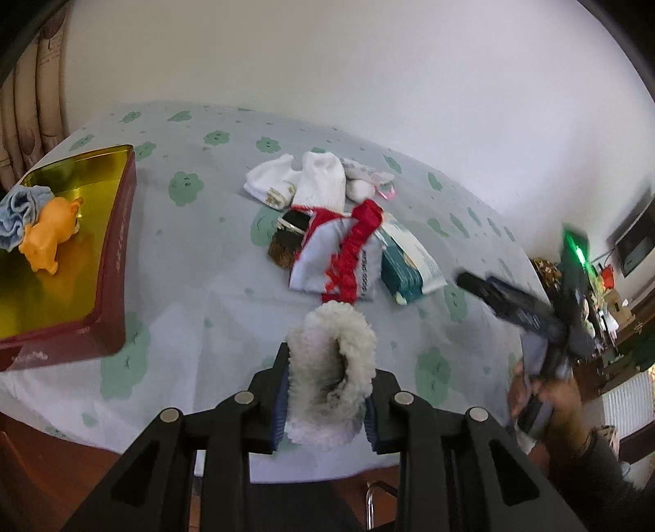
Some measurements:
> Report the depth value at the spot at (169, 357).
The depth is 15 cm.
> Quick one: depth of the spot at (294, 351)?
11 cm or so.
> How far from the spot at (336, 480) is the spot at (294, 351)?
Straight line: 13 cm.
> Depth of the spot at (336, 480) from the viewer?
Approximately 14 cm.
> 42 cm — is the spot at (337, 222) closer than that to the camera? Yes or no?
yes
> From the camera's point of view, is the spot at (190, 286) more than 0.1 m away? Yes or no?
yes
